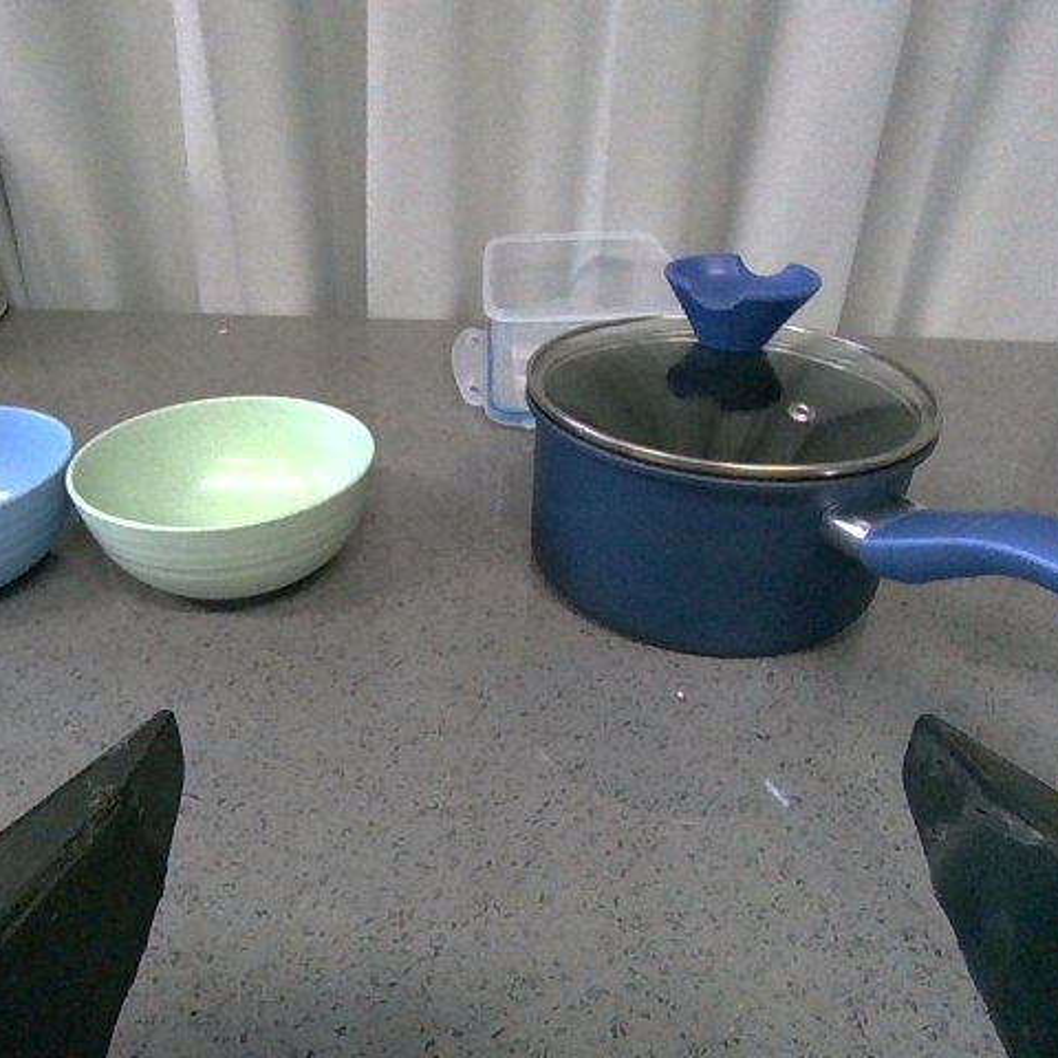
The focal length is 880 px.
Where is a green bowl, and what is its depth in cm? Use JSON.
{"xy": [221, 497], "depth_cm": 44.8}
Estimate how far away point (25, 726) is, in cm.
32.6
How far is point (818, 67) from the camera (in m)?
0.62
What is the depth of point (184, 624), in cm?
38.1
